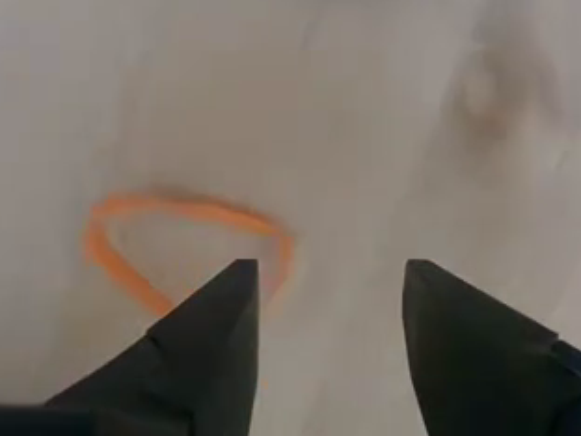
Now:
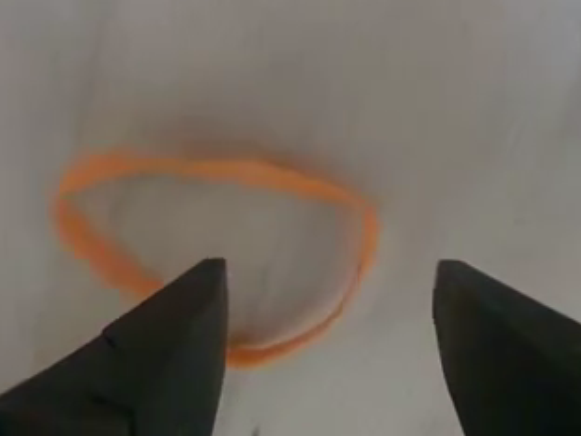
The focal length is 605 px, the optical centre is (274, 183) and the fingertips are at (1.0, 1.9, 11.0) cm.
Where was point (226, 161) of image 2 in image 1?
[198, 206]
